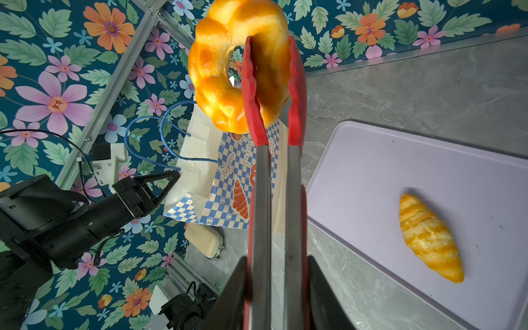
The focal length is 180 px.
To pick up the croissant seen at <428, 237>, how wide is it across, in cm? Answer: 6.9cm
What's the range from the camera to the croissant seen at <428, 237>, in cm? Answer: 30.6cm
